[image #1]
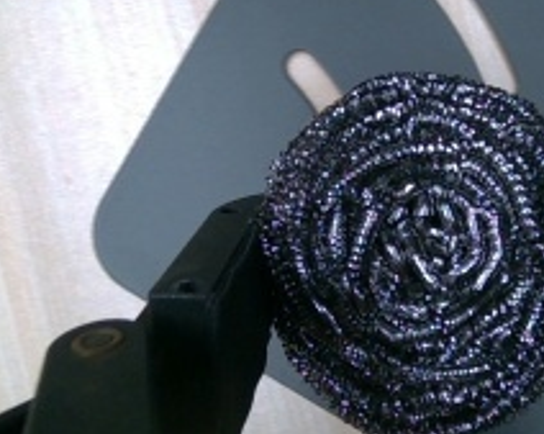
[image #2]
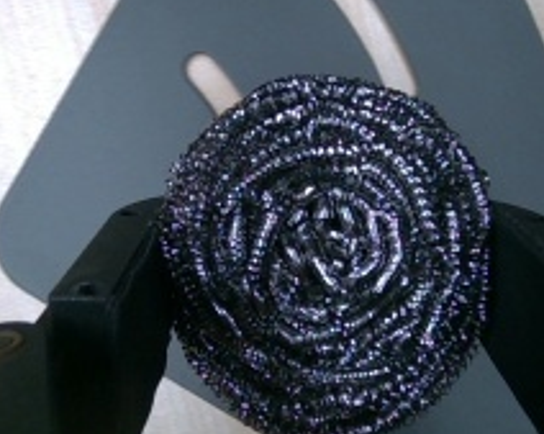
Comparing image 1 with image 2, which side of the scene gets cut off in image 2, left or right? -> left
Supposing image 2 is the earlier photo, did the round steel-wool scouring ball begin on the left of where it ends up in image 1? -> yes
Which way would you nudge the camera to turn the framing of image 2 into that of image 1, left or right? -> left
